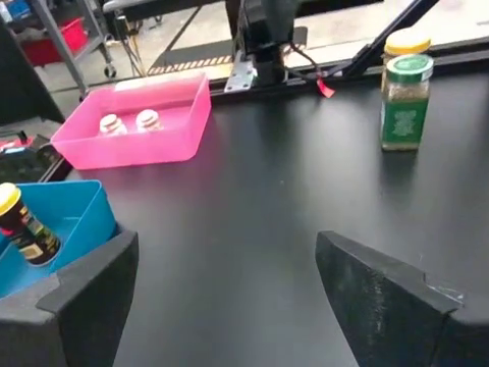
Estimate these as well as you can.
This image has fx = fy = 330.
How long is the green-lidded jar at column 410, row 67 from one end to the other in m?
0.110 m

